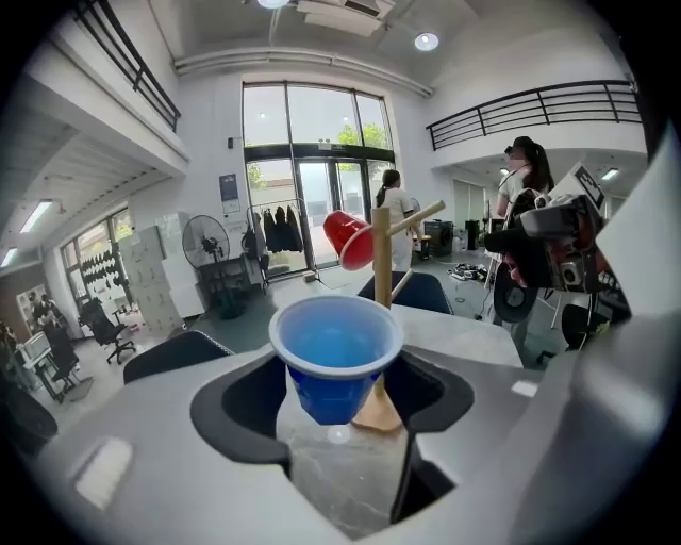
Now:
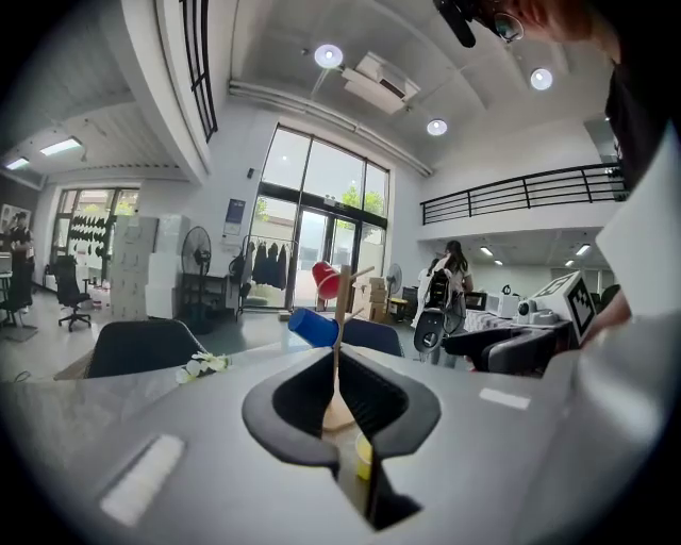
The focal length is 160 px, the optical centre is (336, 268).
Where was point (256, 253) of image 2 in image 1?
[264, 223]
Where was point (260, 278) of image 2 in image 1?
[275, 246]
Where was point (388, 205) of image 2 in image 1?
[391, 136]
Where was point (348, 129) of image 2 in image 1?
[323, 63]
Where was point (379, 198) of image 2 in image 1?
[379, 130]
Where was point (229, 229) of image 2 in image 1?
[228, 207]
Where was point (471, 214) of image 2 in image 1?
[486, 133]
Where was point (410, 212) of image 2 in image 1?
[416, 139]
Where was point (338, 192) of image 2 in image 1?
[332, 133]
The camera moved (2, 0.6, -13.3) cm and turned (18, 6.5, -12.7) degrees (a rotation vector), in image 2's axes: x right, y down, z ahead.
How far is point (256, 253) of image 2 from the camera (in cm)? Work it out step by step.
In image 1: (264, 223)
Lens distortion: small
Corrected for the turn = (264, 223) rotated by (-18, -6.5, 12.7) degrees = (252, 256)
Disparity in x = 252 - 256 = -4 px, too small to triangulate
Depth by eye ≈ 261.3 cm
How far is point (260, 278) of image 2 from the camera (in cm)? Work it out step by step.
In image 1: (275, 246)
Lens distortion: small
Corrected for the turn = (275, 246) rotated by (-18, -6.5, 12.7) degrees = (255, 281)
Disparity in x = 255 - 260 = -5 px, too small to triangulate
Depth by eye ≈ 256.9 cm
